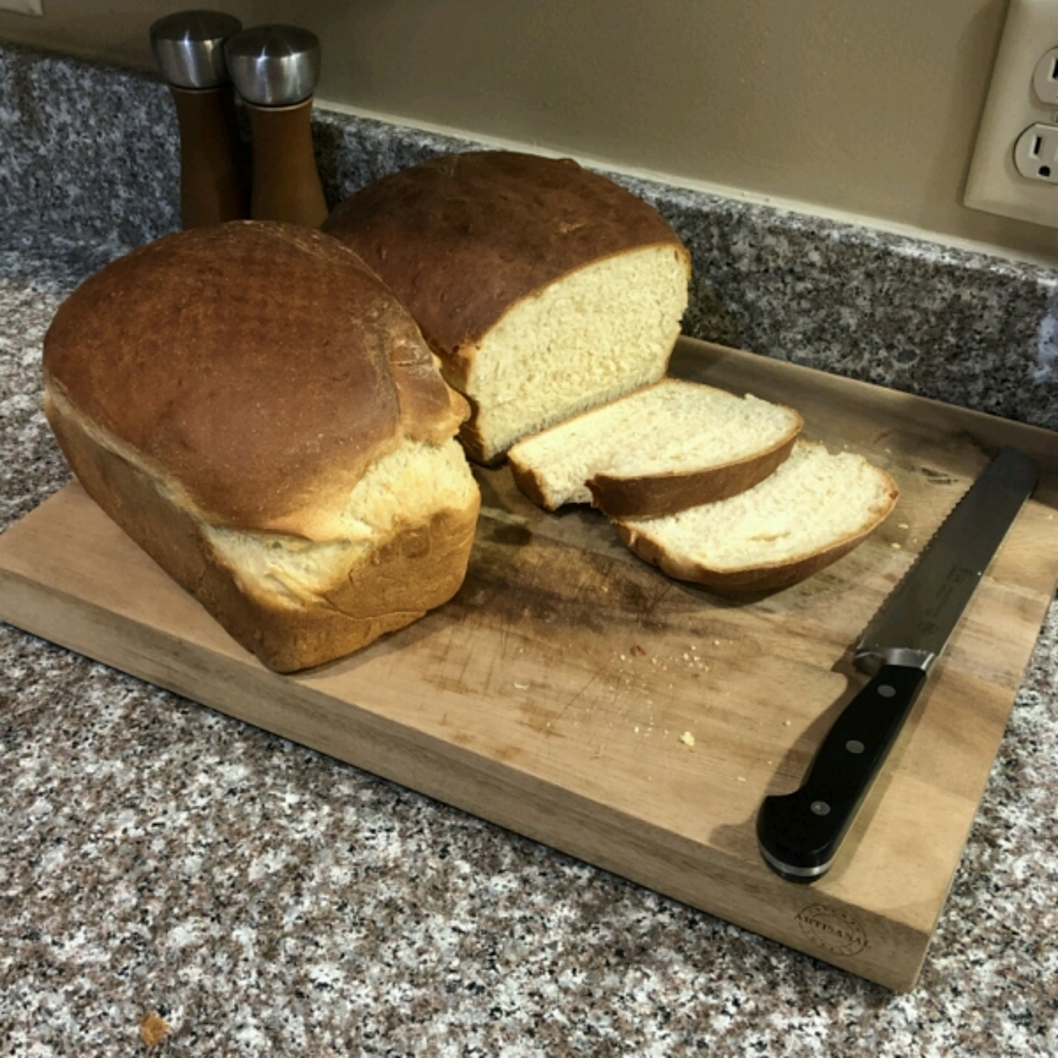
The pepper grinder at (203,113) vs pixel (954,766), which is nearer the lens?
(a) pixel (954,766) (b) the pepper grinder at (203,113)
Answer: a
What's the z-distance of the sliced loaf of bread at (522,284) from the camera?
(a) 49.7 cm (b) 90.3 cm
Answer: b
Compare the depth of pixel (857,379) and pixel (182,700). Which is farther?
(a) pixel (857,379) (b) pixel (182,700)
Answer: a
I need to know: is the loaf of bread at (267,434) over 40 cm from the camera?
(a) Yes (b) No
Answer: a
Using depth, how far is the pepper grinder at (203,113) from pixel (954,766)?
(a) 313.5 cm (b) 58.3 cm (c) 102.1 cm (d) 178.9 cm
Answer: b
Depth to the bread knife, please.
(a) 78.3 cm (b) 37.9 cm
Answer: a
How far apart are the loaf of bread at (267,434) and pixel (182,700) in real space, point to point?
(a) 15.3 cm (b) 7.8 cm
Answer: a
